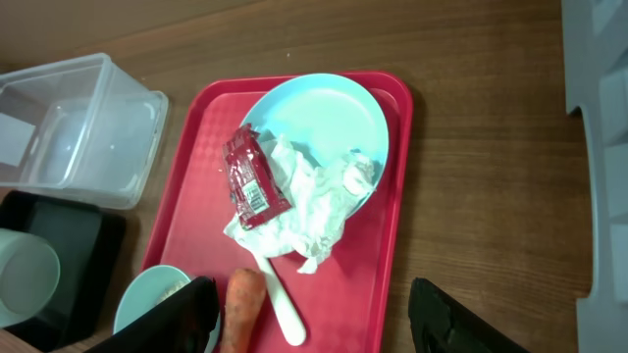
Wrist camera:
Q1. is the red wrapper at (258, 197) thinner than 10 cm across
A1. Yes

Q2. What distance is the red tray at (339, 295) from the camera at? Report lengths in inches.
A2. The distance between the lens and the red tray at (339, 295) is 11.9 in.

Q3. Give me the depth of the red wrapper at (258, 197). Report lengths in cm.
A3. The camera sees the red wrapper at (258, 197) at a depth of 32.3 cm.

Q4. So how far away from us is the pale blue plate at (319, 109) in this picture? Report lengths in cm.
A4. From the lens, the pale blue plate at (319, 109) is about 36.9 cm away.

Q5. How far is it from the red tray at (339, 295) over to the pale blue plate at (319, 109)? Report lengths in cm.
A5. The distance from the red tray at (339, 295) to the pale blue plate at (319, 109) is 20.3 cm.

